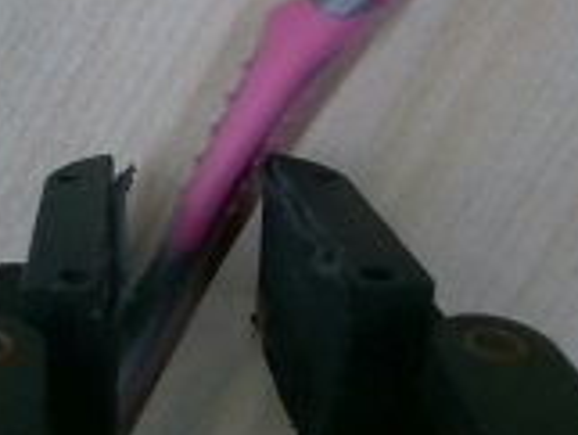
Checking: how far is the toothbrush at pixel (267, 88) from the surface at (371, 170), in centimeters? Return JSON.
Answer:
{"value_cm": 2.0}
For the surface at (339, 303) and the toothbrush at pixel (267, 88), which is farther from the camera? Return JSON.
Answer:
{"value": "toothbrush at pixel (267, 88)"}
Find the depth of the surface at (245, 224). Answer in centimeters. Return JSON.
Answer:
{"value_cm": 11.8}
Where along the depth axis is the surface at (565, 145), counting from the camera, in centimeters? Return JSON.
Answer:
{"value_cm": 11.9}
